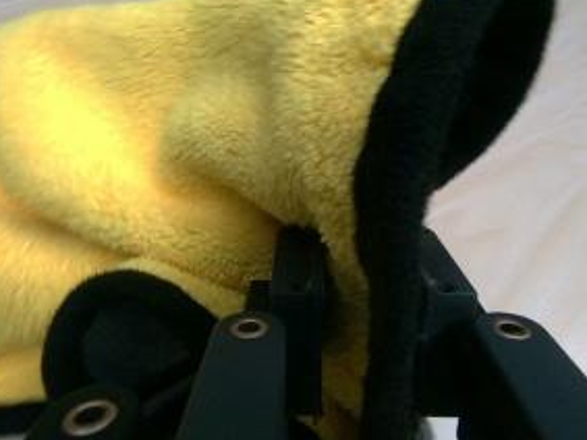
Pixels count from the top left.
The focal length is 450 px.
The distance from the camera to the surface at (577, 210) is 0.225 meters.
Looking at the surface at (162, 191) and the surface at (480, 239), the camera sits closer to the surface at (162, 191).
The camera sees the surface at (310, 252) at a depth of 0.087 meters.
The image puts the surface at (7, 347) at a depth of 0.127 meters.
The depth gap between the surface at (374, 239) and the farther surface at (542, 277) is 0.129 meters.
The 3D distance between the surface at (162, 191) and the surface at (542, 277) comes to 0.171 meters.
